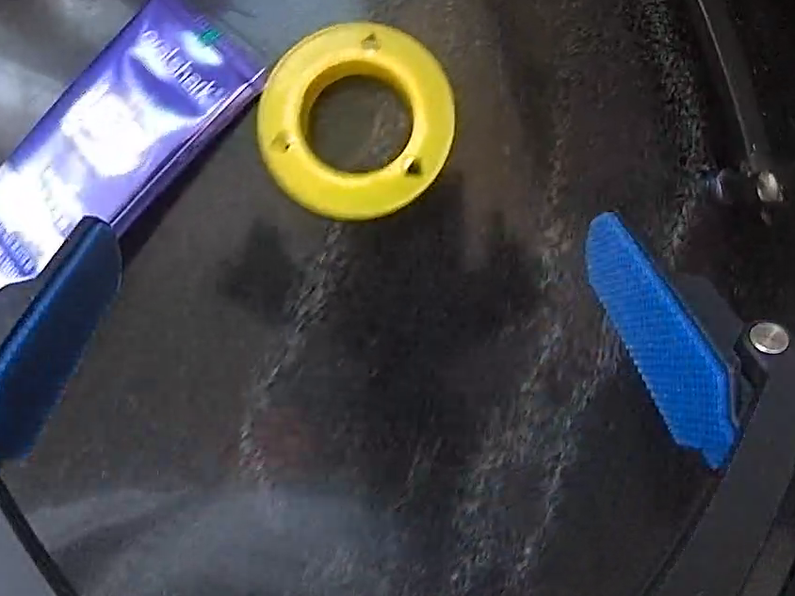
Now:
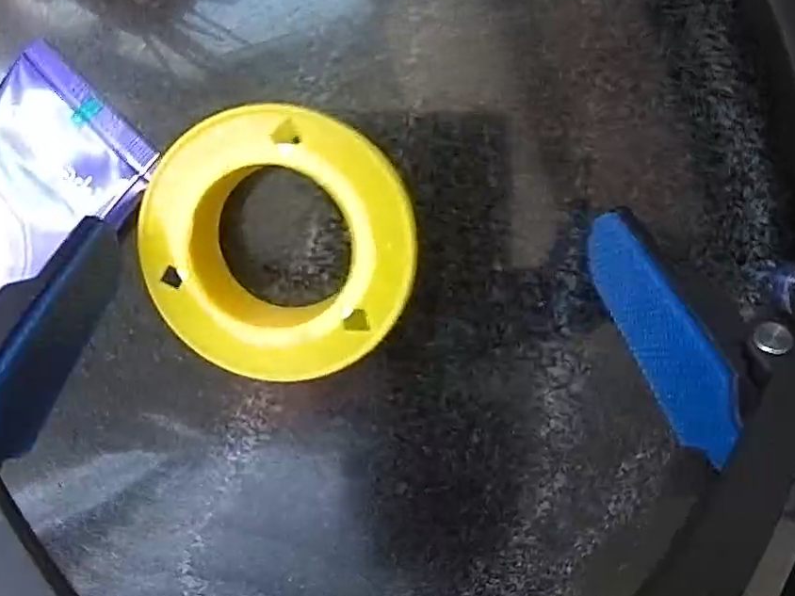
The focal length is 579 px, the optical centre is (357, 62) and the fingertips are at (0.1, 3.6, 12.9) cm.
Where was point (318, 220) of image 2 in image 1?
[382, 115]
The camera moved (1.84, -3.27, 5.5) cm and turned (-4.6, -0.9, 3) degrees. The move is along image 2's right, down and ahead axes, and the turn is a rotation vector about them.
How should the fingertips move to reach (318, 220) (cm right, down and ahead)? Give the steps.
Same point in image 1: (382, 115)
Lens distortion: small
Without the rotation = (382, 115) rotated by (4.6, 0.9, -3) degrees = (393, 67)
Parallax in y = 67 - 220 = -153 px
Pixels from centre = 67 - 62 = 5 px
Depth = (focal length * move down - pixels from centre * move ahead) / parallax = (579 * (-3.27) - 5 * 5.5) / (-153) = (-1893.33 - 27.5) / (-153) = -1920.83 / (-153) = 12.6 cm
Right of the camera = (x - centre x) * depth / focal length = (318 - 357) * 12.6 / 579 = -0.8 cm
Down from the camera = (y - centre y) * depth / focal length = (220 - 62) * 12.6 / 579 = 3.4 cm
From the fingertips = (right, down, depth) - fingertips = (-0.8, 3.4, 12.6) - (0.1, 3.6, 12.9) = (-0.9, -0.2, -0.3) cm
Between the fingers? yes
